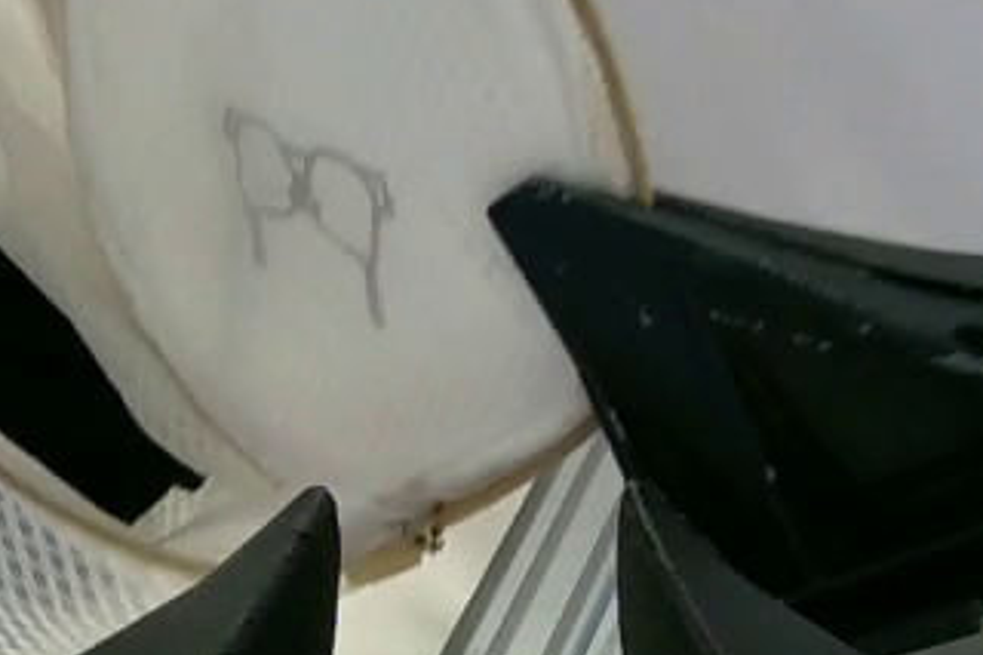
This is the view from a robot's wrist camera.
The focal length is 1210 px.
Operator: Approach-axis distance from fingertips to the dark garment seen at (19, 355), please.
[A] 13cm
[B] 24cm
Robot: [A]
Operator: How far should the hand move laterally to line up with the dark garment seen at (19, 355)?
[A] 13cm left
[B] 13cm right
Robot: [A]
